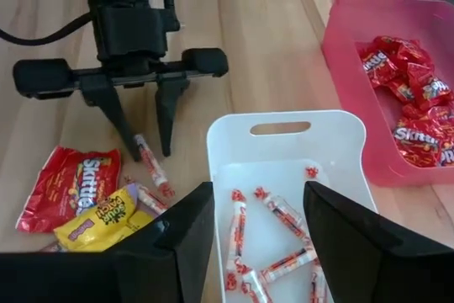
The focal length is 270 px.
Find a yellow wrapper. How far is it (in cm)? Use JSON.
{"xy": [102, 220], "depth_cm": 22.5}
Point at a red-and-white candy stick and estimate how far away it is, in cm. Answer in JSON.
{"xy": [156, 172], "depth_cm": 27.6}
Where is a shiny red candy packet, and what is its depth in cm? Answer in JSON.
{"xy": [381, 70], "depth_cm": 36.7}
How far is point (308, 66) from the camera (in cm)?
38.2
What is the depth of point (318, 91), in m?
0.360
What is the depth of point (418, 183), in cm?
29.4
